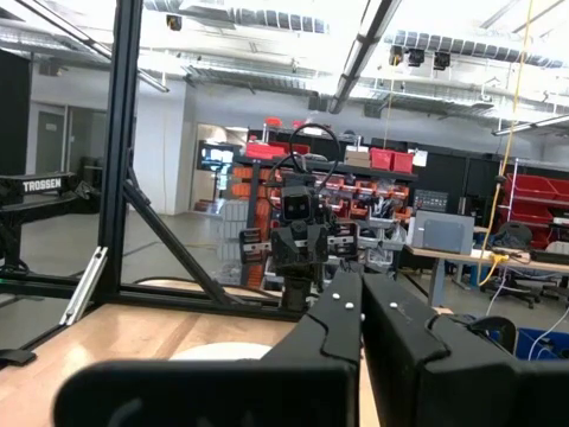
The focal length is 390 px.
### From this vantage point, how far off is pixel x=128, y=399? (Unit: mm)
It's roughly 38mm from the lens.

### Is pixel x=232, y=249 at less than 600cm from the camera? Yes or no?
yes

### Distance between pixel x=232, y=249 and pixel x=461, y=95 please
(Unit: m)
Approximately 3.258m.

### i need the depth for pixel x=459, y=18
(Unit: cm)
About 339.9cm from the camera.

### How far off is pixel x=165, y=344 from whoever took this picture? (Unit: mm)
I'd estimate 612mm.

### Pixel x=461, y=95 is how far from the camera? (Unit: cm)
427.7cm or so.

